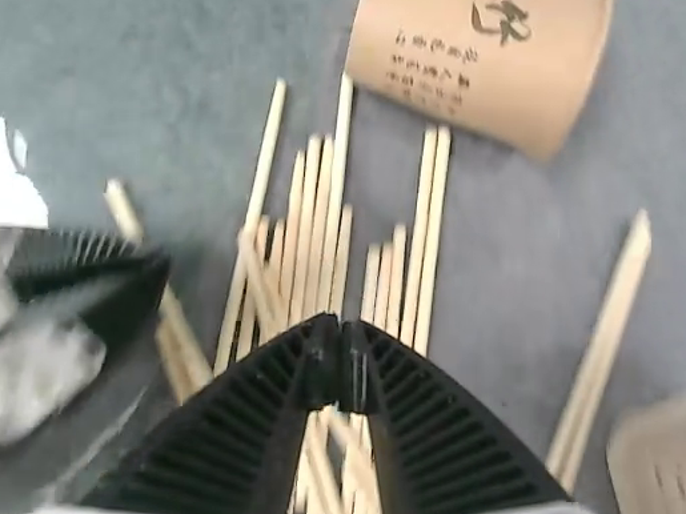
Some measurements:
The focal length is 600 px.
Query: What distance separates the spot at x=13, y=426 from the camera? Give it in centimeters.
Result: 17.3 centimeters
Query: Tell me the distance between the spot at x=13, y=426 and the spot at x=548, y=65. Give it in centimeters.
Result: 20.6 centimeters
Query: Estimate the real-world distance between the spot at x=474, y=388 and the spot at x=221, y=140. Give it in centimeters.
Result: 15.8 centimeters
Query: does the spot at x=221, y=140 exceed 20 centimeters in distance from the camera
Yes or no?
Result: yes
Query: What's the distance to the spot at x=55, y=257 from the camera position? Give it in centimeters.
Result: 20.5 centimeters
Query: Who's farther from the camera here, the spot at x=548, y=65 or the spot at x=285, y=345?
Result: the spot at x=548, y=65
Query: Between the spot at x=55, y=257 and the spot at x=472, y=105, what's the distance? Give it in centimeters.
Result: 15.8 centimeters
